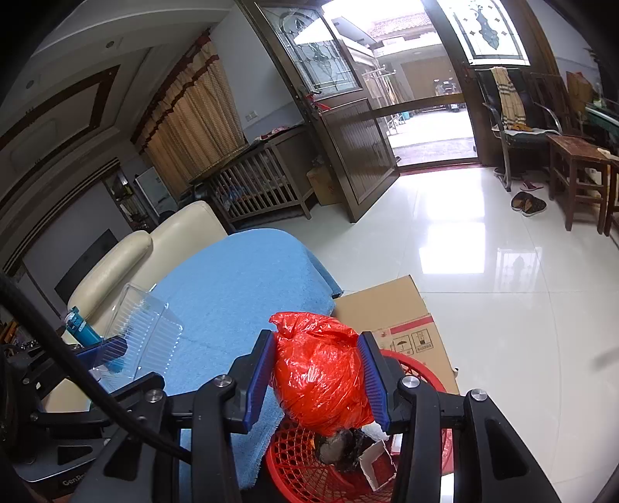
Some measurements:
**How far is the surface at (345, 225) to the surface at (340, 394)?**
182.7 centimetres

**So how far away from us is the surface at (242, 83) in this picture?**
204.5 centimetres

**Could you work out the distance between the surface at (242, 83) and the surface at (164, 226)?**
227.6 centimetres

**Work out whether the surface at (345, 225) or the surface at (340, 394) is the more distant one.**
the surface at (345, 225)

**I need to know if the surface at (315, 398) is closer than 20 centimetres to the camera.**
yes

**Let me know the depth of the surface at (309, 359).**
11.2 centimetres

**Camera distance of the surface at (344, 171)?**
164.6 centimetres

